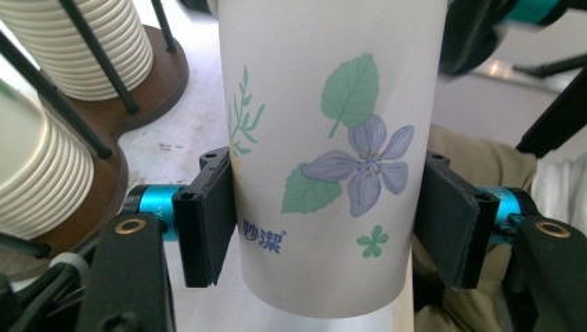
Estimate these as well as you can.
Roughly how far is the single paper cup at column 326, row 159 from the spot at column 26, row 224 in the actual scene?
approx 6.7 inches

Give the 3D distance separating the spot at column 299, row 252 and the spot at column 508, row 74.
55.1 inches or so.

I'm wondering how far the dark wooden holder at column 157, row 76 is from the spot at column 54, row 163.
4.1 inches or so.

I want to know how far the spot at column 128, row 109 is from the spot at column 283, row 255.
roughly 7.0 inches

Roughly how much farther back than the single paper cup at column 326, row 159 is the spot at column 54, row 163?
The spot at column 54, row 163 is farther by 3.1 inches.

